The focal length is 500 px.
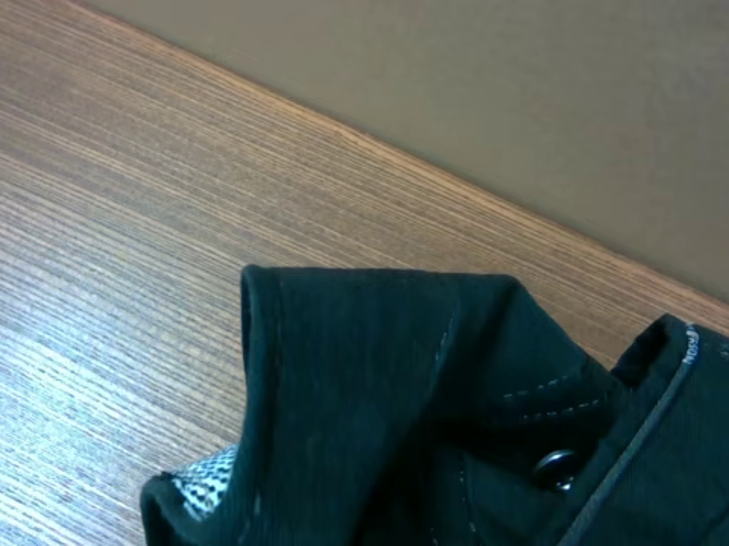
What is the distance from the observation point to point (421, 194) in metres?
0.264

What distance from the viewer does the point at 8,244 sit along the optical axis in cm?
20.3

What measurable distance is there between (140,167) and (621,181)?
23.0 centimetres

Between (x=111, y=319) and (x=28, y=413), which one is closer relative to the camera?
(x=28, y=413)

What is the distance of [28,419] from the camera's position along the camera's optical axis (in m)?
0.169

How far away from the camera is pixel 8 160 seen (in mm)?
226

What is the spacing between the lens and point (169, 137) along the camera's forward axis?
25.2cm

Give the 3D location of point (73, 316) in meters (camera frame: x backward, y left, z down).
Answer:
(-0.192, 0.119, 0.018)

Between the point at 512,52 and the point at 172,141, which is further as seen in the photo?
the point at 172,141

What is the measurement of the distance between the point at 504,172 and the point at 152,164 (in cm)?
18.0

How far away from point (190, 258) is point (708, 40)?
0.213 meters

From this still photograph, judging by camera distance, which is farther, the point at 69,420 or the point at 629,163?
the point at 629,163

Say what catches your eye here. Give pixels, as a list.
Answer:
- small round snap (553,463)
- black cloth (453,410)

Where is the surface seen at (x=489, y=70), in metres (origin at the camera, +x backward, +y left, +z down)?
(-0.219, -0.054, -0.089)

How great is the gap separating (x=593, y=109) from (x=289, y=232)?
0.143m

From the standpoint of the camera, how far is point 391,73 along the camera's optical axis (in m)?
0.243

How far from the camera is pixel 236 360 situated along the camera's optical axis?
0.196m

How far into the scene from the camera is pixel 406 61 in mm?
233
